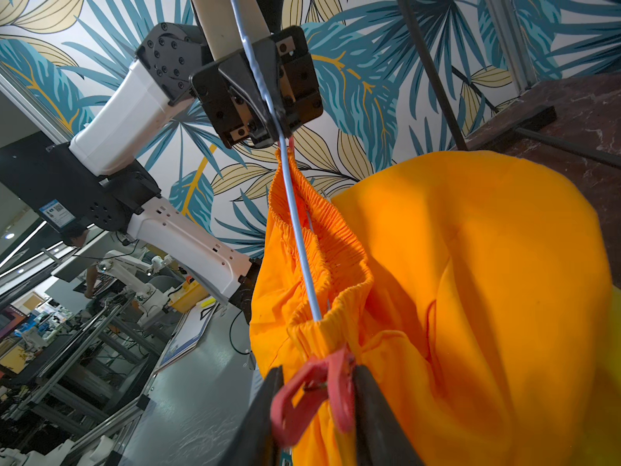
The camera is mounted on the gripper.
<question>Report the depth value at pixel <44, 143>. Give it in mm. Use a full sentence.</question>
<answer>The estimated depth of pixel <44, 143> from the camera is 737 mm.</answer>
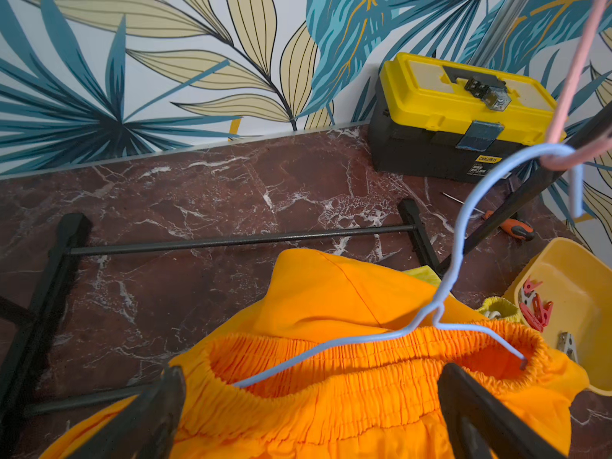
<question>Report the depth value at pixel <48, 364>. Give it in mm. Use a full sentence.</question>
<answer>The estimated depth of pixel <48, 364> from the camera is 319 mm.</answer>
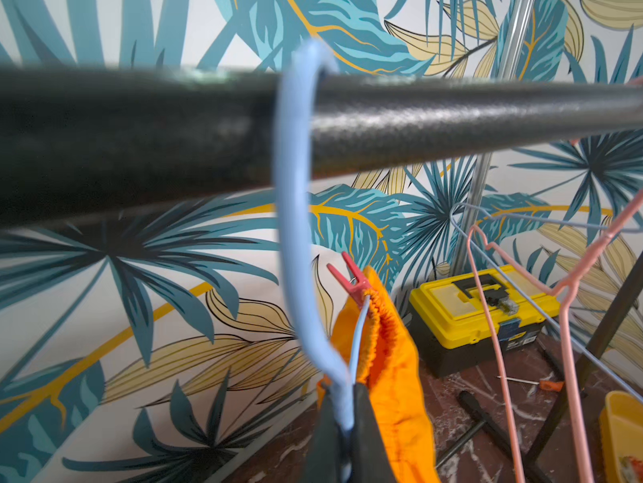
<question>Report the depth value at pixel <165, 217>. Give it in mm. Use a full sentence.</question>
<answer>The estimated depth of pixel <165, 217> from the camera is 341 mm.</answer>
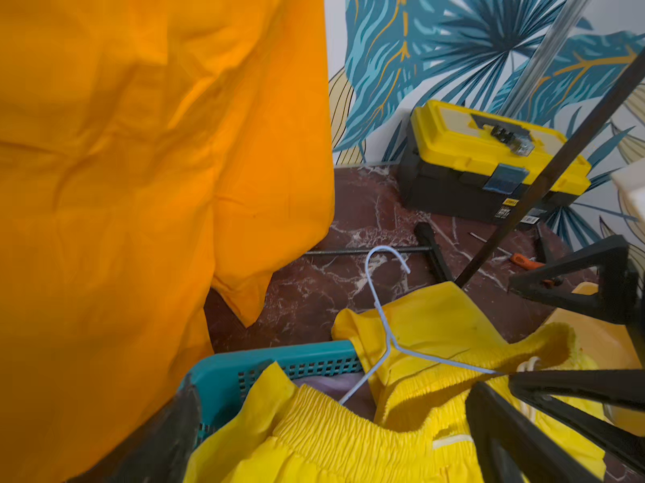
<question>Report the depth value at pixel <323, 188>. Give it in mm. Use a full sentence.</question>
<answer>The estimated depth of pixel <323, 188> from the camera is 418 mm.</answer>
